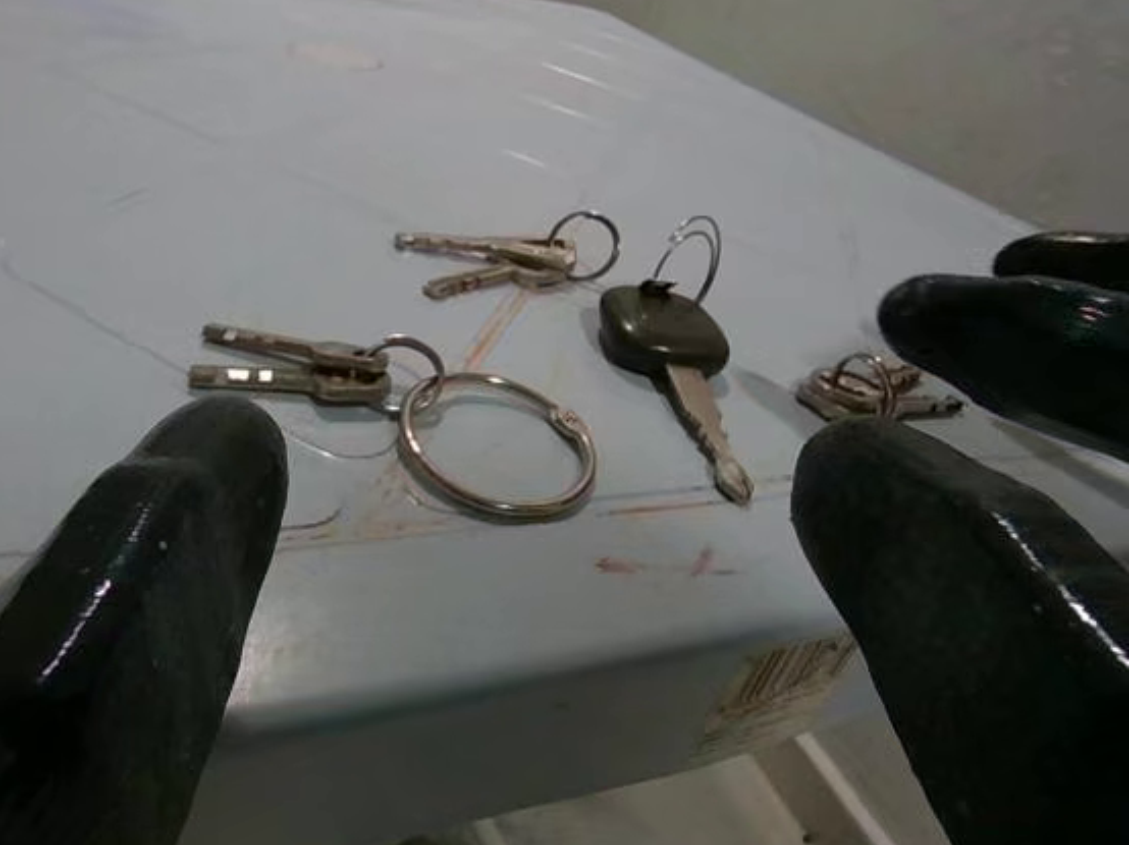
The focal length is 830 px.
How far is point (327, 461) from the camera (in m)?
0.16
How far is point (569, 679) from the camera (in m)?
0.13
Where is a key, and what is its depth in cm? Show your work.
Position in the image: (325, 387)
Edge pixels: (190, 377), (389, 391)
Apparent size = √((389 - 190)² + (391 - 377)²) = 199 px
Physical size ≈ 4.1 cm
Depth = focal length · physical size / apparent size = 830 · 4.1 / 199 = 17.1 cm
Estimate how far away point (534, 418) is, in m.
0.19
